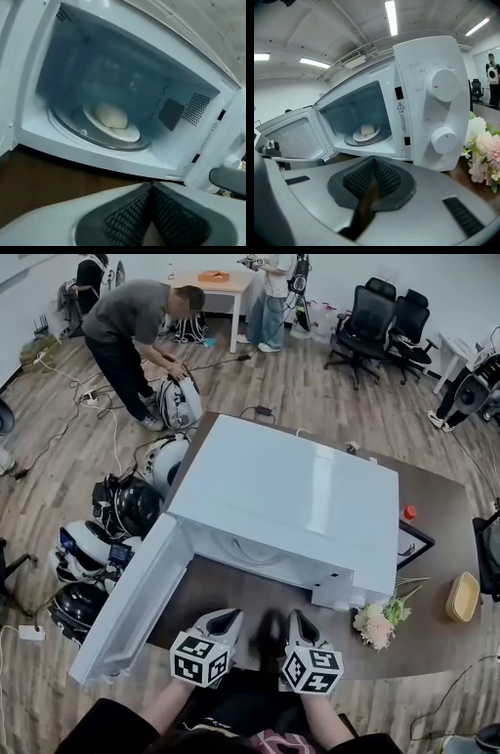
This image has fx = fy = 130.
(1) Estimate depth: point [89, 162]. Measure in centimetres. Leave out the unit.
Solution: 21.6
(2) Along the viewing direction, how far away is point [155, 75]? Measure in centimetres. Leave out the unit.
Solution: 42.5
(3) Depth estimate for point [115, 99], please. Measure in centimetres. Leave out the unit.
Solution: 45.3
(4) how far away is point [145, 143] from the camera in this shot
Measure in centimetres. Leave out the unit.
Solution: 30.2
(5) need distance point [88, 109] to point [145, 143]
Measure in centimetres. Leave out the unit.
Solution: 14.8
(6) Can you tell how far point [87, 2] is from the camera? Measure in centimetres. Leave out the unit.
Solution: 13.1
